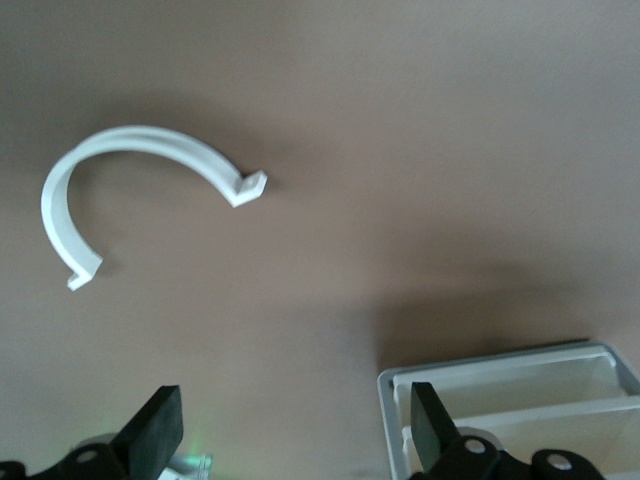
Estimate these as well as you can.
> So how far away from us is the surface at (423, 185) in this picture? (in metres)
0.326 m
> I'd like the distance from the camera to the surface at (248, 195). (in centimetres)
29.7 cm
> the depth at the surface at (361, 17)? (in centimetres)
25.0 cm
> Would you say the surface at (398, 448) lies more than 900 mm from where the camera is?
No
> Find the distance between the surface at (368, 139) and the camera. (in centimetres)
29.9 cm
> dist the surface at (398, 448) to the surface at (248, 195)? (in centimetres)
30.2 cm
